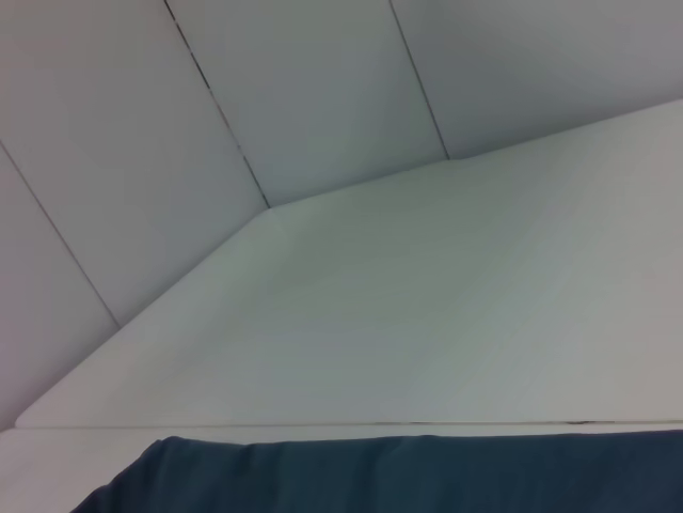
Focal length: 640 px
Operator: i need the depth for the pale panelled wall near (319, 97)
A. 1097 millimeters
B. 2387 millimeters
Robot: A
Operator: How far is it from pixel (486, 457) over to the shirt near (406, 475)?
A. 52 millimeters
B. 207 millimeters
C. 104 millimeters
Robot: A
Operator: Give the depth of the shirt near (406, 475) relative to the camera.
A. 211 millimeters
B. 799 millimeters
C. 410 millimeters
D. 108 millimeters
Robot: C
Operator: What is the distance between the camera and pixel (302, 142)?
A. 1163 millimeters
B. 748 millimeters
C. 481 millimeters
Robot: A
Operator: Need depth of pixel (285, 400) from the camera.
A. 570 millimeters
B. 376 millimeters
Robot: A
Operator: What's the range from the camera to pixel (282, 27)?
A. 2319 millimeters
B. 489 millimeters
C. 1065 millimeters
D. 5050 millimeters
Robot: C
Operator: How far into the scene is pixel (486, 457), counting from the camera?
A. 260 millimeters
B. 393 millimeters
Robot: B
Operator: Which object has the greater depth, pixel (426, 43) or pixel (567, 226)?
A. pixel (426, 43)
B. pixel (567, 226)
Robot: A
